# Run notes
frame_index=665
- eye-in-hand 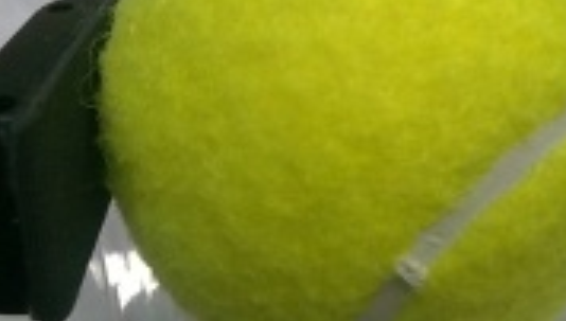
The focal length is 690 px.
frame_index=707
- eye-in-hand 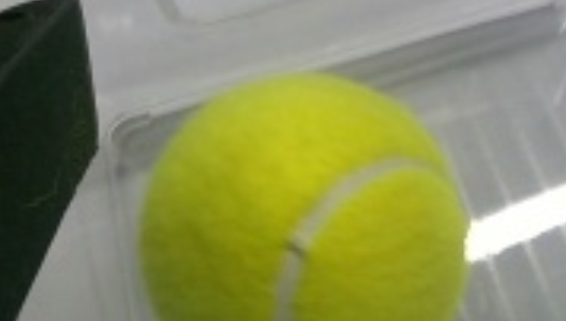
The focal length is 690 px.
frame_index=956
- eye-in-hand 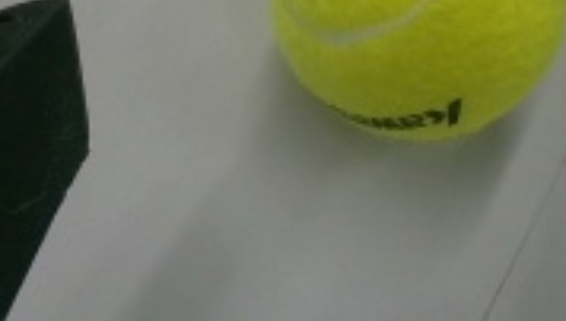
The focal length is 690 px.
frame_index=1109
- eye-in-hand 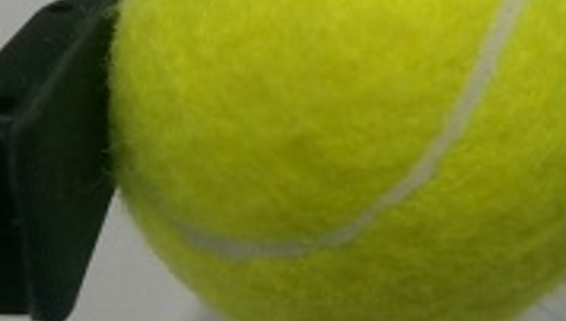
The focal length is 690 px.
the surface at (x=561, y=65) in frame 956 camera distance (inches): 7.6
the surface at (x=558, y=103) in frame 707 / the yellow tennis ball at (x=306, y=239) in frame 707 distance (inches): 4.2
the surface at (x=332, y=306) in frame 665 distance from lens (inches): 3.1
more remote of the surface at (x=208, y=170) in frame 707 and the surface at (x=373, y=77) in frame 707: surface at (x=373, y=77) in frame 707
